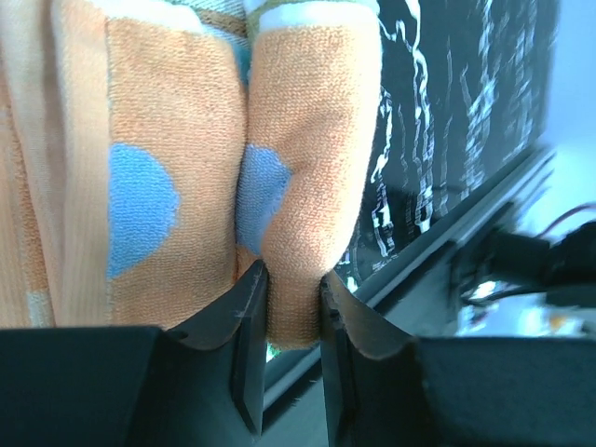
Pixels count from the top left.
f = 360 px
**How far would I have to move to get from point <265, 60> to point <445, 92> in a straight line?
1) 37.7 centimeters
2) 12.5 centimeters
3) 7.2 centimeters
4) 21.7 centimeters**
4

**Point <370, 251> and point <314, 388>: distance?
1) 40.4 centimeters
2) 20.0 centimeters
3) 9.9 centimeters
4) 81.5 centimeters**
3

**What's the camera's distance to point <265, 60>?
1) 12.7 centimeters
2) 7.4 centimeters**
1

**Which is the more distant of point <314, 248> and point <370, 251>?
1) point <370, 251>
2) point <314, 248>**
1

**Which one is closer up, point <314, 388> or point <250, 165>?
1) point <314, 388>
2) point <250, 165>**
2

